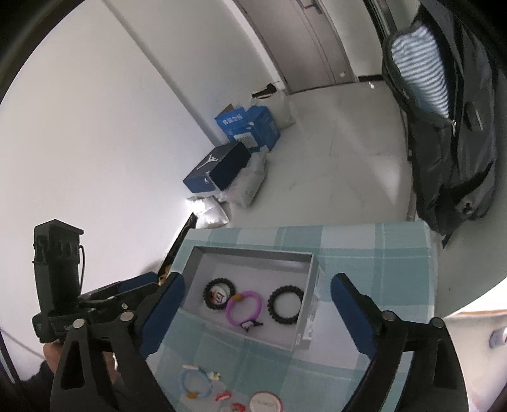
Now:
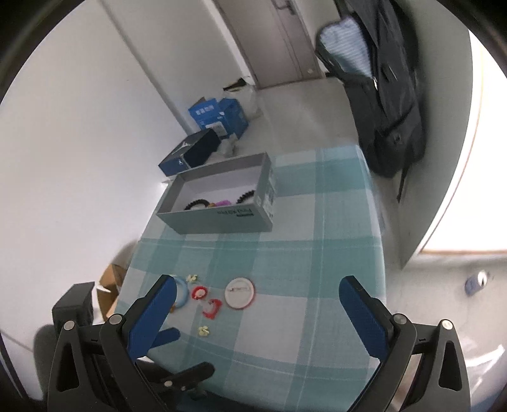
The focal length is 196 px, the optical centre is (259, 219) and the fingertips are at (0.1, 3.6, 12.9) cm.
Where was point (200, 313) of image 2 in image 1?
out of view
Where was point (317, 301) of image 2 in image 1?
out of view
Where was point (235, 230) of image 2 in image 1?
[265, 339]
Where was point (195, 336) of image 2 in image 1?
out of view
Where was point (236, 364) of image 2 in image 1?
out of view
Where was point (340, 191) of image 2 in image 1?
[400, 304]
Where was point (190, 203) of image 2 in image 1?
[212, 280]
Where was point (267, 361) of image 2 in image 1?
out of view
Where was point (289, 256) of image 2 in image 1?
[323, 383]
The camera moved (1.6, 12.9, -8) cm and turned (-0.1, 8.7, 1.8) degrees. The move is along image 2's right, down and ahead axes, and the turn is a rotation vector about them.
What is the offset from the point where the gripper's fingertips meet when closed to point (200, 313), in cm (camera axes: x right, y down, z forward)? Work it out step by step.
In image 1: out of view, so can't triangulate
Estimated depth: about 23.3 cm
Right of the camera: about -7.8 cm
Down from the camera: about 12.6 cm
Offset = (right, down, depth) - fingertips = (-7.8, 12.6, 23.3) - (0.1, 3.6, 12.9) = (-7.9, 9.0, 10.4) cm
Between the fingers? no
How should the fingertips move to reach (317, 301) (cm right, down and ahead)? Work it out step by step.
In image 1: out of view, so can't triangulate
Estimated depth: about 19.0 cm
Right of the camera: about 6.2 cm
Down from the camera: about 8.8 cm
Offset = (right, down, depth) - fingertips = (6.2, 8.8, 19.0) - (0.1, 3.6, 12.9) = (6.1, 5.2, 6.1) cm
Between the fingers? no
